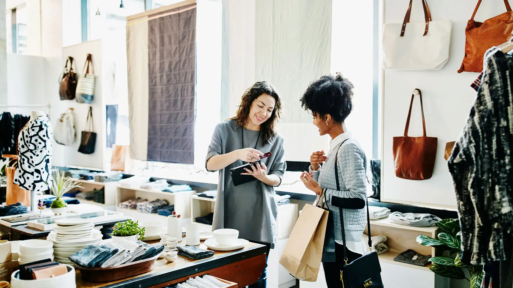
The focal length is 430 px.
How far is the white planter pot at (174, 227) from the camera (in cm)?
207.2
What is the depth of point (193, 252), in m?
1.848
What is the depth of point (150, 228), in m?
2.104
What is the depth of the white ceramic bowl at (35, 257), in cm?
157.1
